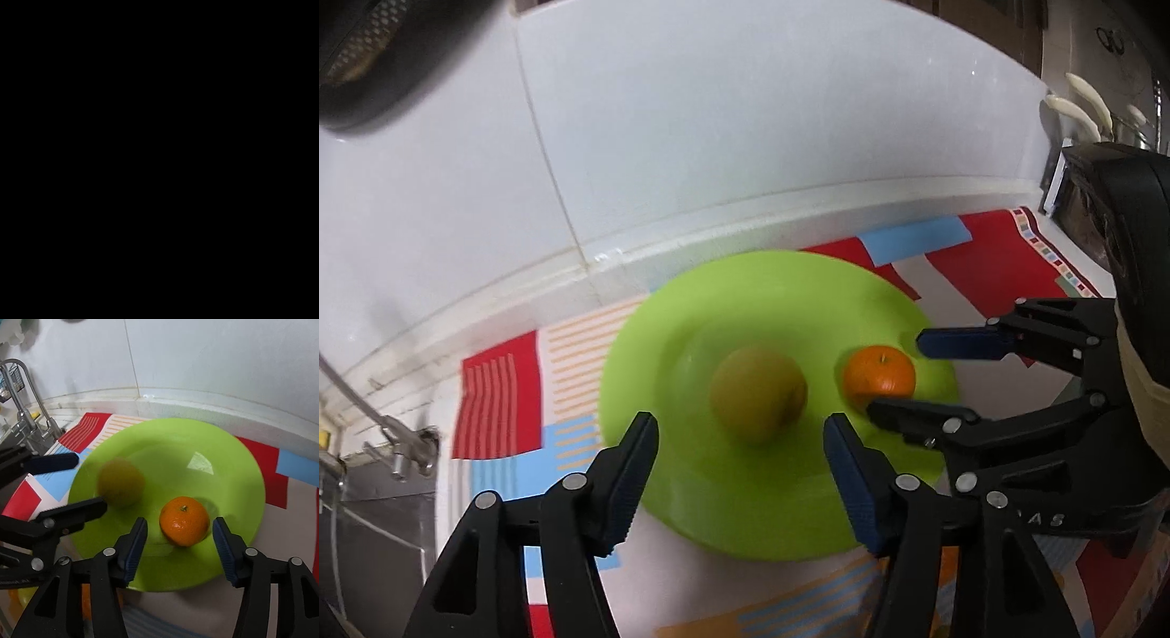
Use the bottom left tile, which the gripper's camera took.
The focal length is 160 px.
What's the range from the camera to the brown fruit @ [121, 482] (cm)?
Approx. 13.6 cm.
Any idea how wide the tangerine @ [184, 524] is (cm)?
Approx. 3.9 cm.
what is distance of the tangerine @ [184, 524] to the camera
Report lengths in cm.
Approx. 11.6 cm.
